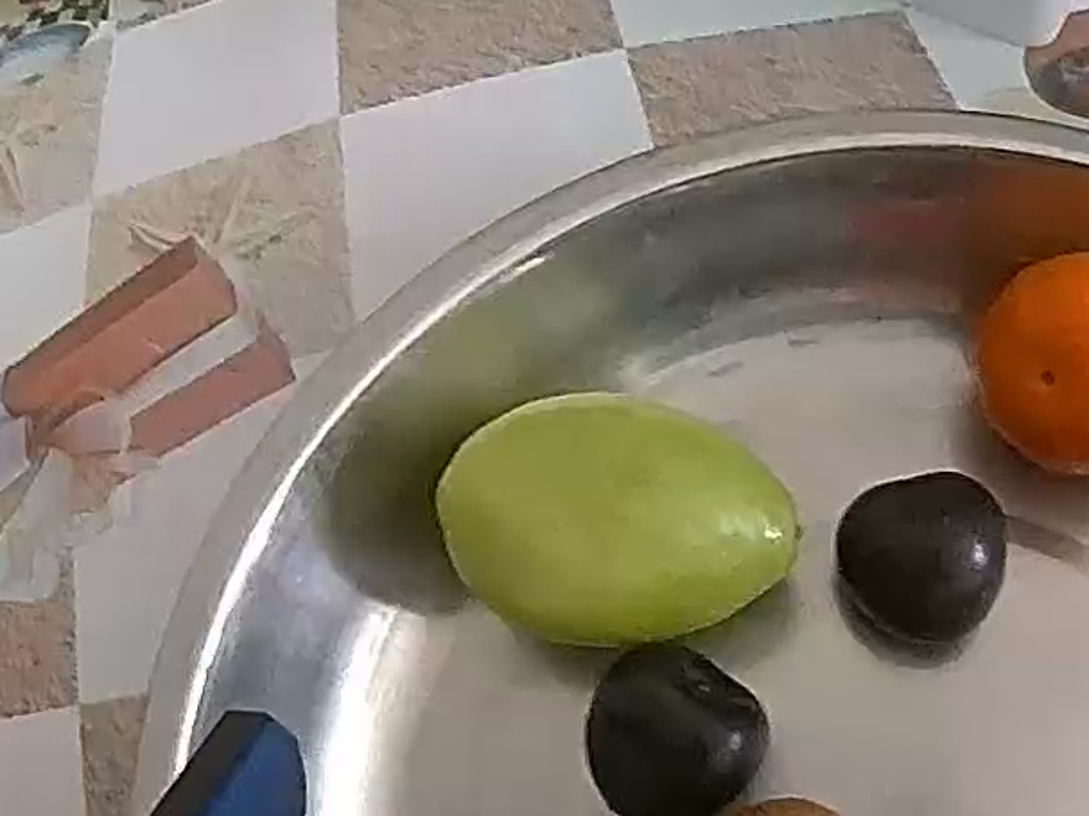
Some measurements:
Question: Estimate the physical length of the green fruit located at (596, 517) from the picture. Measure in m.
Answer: 0.053

